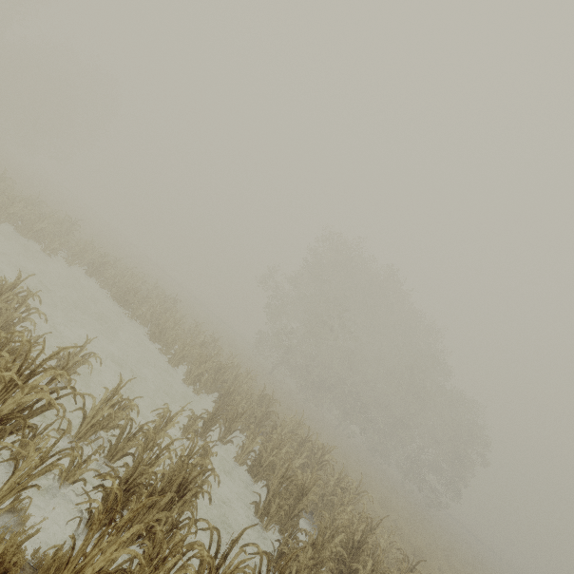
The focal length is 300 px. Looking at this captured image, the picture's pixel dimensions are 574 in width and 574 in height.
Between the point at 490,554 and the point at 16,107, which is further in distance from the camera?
the point at 490,554

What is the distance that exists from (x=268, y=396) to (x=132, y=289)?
9.25m

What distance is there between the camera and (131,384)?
10735 mm

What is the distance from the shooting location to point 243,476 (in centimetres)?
1000

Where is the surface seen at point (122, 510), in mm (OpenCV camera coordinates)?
(-2614, 3562, 4769)

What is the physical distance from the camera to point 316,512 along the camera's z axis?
10.3m

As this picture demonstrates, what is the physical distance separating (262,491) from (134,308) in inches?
421

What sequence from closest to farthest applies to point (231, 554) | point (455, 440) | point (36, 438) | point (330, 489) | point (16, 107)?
point (36, 438)
point (231, 554)
point (330, 489)
point (455, 440)
point (16, 107)

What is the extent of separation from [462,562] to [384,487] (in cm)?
622

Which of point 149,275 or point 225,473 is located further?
point 149,275

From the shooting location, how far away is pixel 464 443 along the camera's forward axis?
92.7ft

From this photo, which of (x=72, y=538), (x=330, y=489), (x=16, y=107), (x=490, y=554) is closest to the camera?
(x=72, y=538)

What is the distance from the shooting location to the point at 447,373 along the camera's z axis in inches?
1215

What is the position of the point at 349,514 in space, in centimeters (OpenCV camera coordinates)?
(177, 646, 850)

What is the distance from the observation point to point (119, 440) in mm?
5974

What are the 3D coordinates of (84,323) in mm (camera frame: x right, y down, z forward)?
(-8293, 1520, 12428)

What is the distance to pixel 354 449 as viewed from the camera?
30.6 metres

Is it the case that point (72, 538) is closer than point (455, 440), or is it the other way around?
point (72, 538)

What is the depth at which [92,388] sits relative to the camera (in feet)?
28.9

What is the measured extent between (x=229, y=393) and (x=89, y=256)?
11.9m

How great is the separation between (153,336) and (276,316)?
1785cm

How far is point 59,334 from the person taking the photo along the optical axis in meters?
10.2
